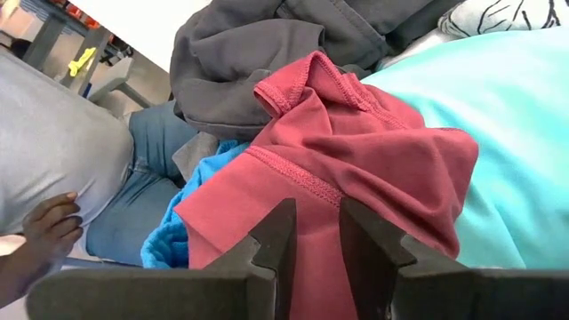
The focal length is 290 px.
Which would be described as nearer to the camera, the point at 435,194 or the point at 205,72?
the point at 435,194

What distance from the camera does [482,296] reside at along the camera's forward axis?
0.120ft

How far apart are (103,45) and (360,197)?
10.033 ft

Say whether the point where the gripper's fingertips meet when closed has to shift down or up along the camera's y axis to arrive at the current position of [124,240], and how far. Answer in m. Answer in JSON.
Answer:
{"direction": "down", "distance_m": 0.188}

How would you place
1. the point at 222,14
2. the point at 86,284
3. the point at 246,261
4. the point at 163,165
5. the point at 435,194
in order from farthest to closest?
the point at 163,165, the point at 222,14, the point at 435,194, the point at 246,261, the point at 86,284

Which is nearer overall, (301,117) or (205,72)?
(301,117)

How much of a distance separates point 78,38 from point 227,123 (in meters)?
3.136

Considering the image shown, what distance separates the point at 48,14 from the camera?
2.368 metres

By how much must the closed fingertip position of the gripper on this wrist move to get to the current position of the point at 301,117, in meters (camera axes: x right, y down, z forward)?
(-0.003, -0.039, 0.024)

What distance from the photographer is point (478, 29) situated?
0.712 ft

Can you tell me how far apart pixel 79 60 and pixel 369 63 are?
2.796 m

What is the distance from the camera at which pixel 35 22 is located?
7.596ft

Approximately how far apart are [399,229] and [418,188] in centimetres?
4.3

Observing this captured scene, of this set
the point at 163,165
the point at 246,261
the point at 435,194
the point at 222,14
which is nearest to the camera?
the point at 246,261

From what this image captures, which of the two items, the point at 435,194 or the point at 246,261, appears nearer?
the point at 246,261

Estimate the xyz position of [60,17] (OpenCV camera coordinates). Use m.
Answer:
(-1.928, -1.232, 2.440)

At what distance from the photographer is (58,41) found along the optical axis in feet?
7.914

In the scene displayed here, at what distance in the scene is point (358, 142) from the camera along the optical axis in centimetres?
11.9

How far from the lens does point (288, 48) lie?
221 mm

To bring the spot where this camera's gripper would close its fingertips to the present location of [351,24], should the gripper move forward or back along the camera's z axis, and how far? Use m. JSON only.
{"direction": "forward", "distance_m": 0.129}

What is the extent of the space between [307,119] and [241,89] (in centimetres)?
12.0

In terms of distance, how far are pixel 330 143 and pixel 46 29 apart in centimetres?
315.0

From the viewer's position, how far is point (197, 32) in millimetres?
250

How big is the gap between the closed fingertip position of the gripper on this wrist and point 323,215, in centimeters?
0.6

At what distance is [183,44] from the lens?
28.0 centimetres

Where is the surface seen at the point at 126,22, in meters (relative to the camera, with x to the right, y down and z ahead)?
(-0.202, -0.175, 0.361)

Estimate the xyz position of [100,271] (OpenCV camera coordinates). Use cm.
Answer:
(-2.3, 1.4, 3.6)
